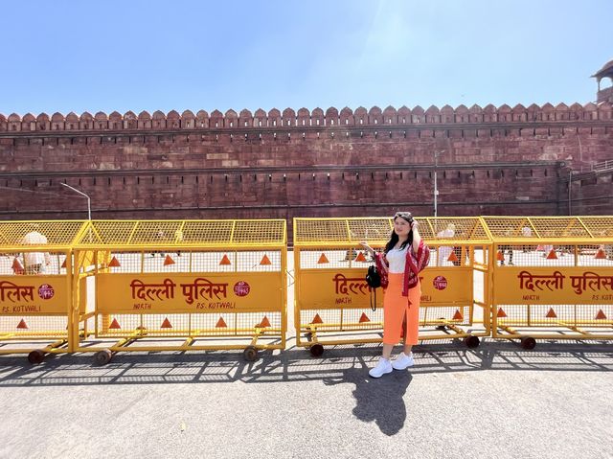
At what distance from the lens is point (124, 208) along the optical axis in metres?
21.5

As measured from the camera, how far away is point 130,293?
4156 millimetres

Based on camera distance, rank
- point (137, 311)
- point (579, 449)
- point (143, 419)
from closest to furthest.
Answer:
point (579, 449)
point (143, 419)
point (137, 311)

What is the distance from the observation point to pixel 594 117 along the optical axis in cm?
2148

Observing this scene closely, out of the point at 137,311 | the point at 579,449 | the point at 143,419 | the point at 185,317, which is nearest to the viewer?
the point at 579,449

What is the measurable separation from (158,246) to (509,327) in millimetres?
5323

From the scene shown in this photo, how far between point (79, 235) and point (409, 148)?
21.2 m

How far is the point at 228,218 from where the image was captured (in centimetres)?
2116

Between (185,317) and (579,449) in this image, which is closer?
(579,449)

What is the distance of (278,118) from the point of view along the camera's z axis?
2181 centimetres

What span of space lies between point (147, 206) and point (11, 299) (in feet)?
62.2

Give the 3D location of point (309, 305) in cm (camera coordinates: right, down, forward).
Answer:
(5, 104, 427)

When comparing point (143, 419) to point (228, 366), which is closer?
point (143, 419)

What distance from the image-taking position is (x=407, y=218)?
3406 millimetres

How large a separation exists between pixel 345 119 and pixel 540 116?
13.7 metres

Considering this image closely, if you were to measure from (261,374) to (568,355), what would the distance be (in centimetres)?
395

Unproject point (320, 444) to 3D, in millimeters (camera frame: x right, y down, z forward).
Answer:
(107, 1645, 2387)

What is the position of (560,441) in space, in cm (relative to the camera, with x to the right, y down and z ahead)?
(196, 163, 240)

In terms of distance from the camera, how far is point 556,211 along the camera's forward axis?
21.3 m

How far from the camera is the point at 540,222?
17.1 feet

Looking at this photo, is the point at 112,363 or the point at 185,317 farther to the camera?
the point at 185,317

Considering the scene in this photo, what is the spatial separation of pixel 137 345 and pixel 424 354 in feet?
13.1

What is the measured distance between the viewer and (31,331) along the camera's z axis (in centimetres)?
529
